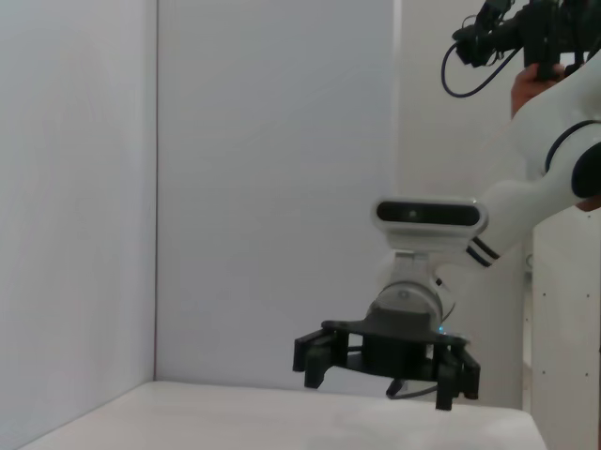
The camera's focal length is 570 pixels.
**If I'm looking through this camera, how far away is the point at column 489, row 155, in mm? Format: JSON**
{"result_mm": 1536}

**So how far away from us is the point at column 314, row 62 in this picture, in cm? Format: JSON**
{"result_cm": 85}

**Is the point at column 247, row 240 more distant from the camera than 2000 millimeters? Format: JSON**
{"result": false}

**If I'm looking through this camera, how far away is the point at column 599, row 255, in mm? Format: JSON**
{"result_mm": 1547}

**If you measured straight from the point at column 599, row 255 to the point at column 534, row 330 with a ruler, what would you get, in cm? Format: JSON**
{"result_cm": 26}

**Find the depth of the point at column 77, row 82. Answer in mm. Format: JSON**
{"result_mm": 716}

